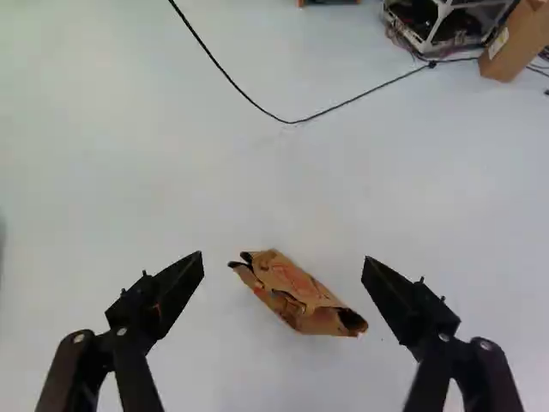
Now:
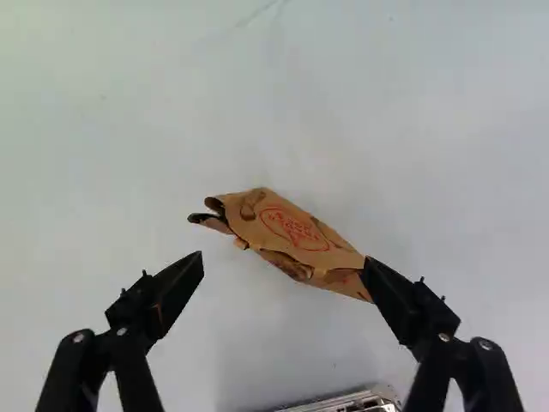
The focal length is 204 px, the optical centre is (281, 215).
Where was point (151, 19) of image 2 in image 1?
[212, 136]
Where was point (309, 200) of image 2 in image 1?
[308, 266]
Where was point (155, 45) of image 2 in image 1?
[212, 152]
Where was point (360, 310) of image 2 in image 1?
[350, 370]
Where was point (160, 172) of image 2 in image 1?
[199, 234]
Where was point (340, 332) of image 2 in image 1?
[331, 392]
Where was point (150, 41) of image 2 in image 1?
[209, 149]
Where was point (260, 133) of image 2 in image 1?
[275, 213]
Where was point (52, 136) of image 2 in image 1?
[126, 202]
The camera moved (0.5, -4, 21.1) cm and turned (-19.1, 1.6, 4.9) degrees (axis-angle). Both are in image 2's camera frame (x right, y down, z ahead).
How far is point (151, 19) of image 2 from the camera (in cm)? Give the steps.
Same point in image 1: (212, 136)
Lens distortion: too large to triangulate
Estimated depth ≈ 71.3 cm
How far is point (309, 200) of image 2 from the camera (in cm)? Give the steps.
Same point in image 1: (308, 266)
Lens distortion: small
Without the rotation = (308, 266) rotated by (19.1, -1.6, -4.9) degrees = (303, 195)
Disparity in x = 303 - 309 = -6 px, too small to triangulate
Estimated depth ≈ 67.3 cm
